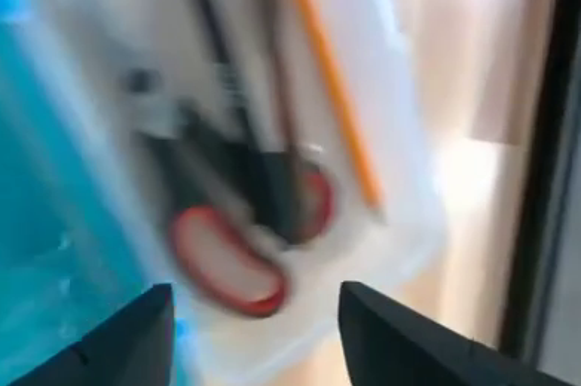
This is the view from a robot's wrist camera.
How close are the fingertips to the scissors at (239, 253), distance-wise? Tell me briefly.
About 11 centimetres from the scissors at (239, 253).
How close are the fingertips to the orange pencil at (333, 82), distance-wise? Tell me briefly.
About 15 centimetres from the orange pencil at (333, 82).
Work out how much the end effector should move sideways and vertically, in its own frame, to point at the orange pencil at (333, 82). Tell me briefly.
Shift 4 centimetres to the right and 4 centimetres up.
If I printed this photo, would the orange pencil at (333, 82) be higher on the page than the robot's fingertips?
Yes.
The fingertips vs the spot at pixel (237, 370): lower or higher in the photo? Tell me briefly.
The fingertips are higher in the photo.
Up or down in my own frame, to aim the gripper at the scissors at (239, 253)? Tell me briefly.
Shift down.
